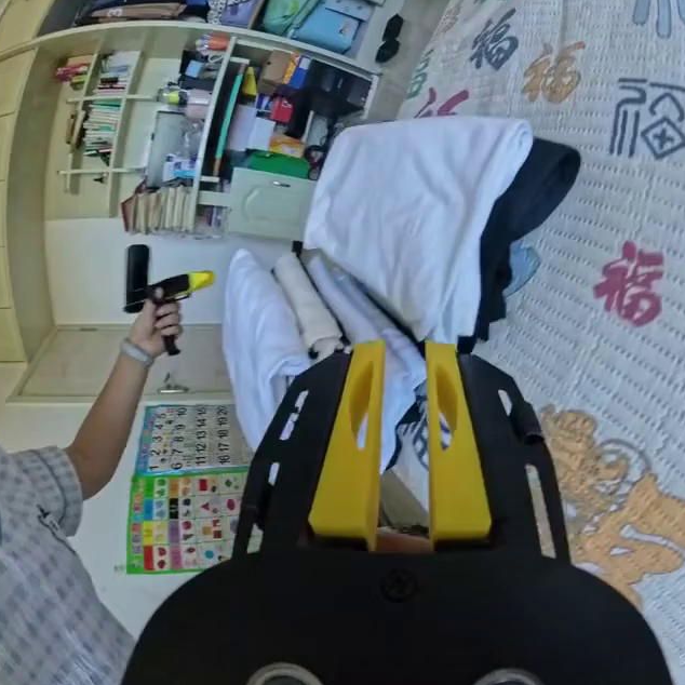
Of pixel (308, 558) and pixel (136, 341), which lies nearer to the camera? pixel (308, 558)
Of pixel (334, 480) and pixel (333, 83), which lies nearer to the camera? pixel (334, 480)
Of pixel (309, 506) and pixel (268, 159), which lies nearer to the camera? pixel (309, 506)
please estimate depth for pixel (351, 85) 1.255 metres
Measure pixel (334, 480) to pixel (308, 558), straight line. 0.022 metres
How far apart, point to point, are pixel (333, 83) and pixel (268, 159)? 0.542 metres
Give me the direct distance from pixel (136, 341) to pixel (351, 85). 1.555 metres
